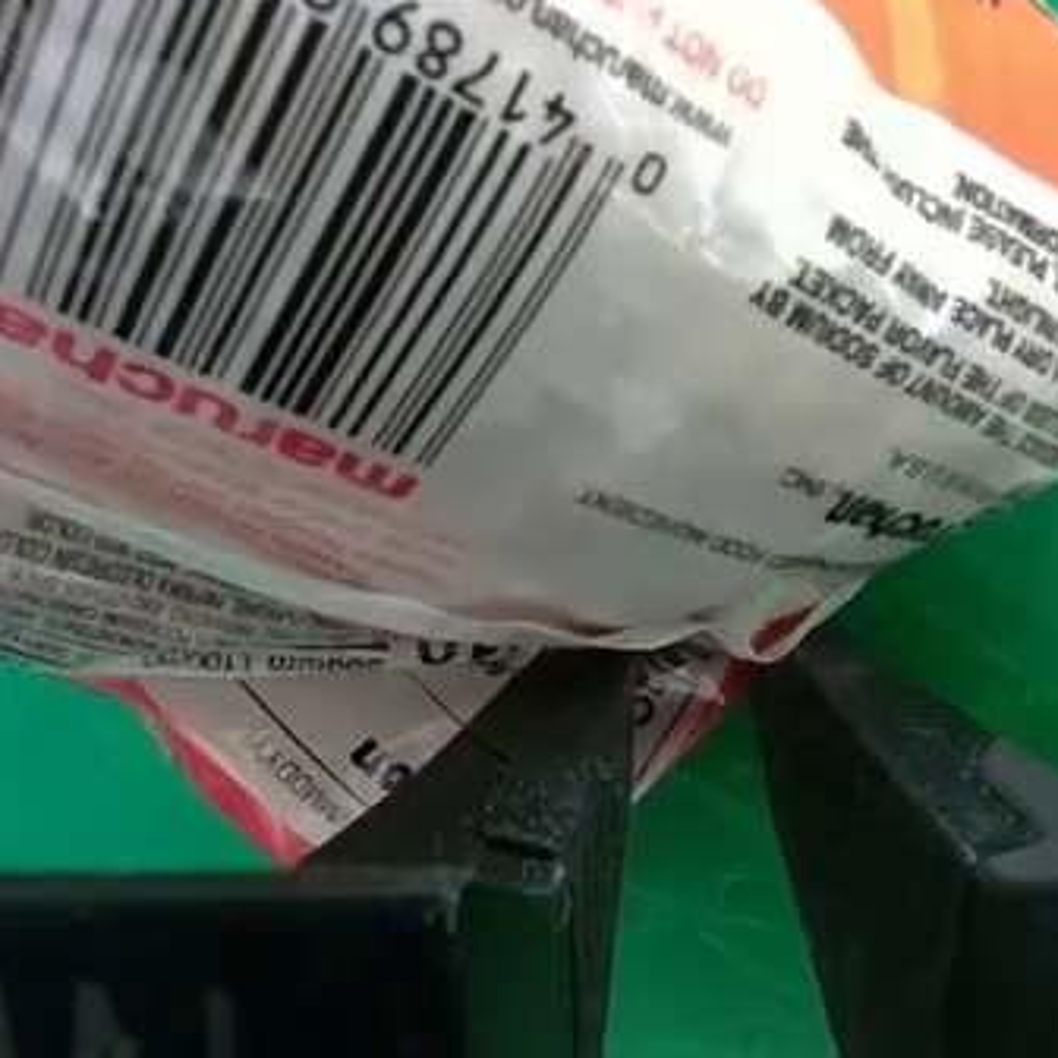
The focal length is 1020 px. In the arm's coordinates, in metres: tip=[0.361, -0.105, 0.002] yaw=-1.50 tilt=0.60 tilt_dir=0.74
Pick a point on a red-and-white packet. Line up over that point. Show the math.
Red-and-white packet: at (357, 750)
Spot straight below the gripper: (712, 665)
Gap right in the picture ≈ -0.027 m
Gap up in the picture ≈ -0.007 m
Picture right, in the arm's axes = (cos(yaw), sin(yaw)) = (cos(-1.50), sin(-1.50)) = (0.071, -0.997)
Picture up, in the arm's axes = (-sin(yaw), cos(yaw)) = (0.997, 0.071)
Move = gap right × picture right + gap up × picture up = -0.027 × (0.071, -0.997) + (-0.007) × (0.997, 0.071) = (-0.009, 0.026) m
New position = tip + move = (0.361, -0.105) + (-0.009, 0.026) = (0.352, -0.079) m
Distance to move = √((-0.009)² + 0.026²) = 0.028 m
Lined up before the move (within 0.02 m)? 0.028 ≥ 0.02, so no
